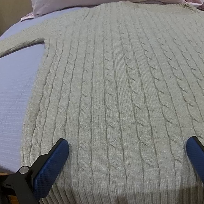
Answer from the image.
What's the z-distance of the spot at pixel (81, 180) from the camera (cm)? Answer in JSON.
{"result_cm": 9.9}

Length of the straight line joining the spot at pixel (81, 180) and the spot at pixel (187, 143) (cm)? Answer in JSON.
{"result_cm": 9.0}

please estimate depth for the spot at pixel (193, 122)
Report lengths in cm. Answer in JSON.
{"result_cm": 10.7}

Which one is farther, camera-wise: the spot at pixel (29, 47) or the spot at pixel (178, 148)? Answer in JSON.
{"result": "spot at pixel (29, 47)"}

